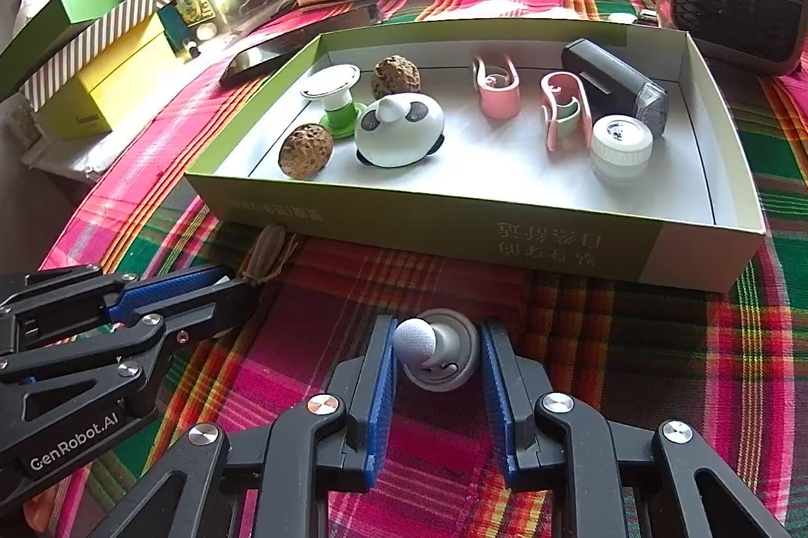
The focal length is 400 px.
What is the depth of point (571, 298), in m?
0.132
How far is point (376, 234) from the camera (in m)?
0.153
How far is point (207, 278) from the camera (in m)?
0.149
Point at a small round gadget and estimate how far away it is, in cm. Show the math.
Location: (440, 355)
Edges: (402, 369), (478, 332)
Span in the image = √((478 − 402)² + (369 − 332)²) = 85 px
Real span ≈ 2.3 cm
Depth = focal length × real span ÷ span in the image = 400 × 2.3 ÷ 85 = 10.8 cm
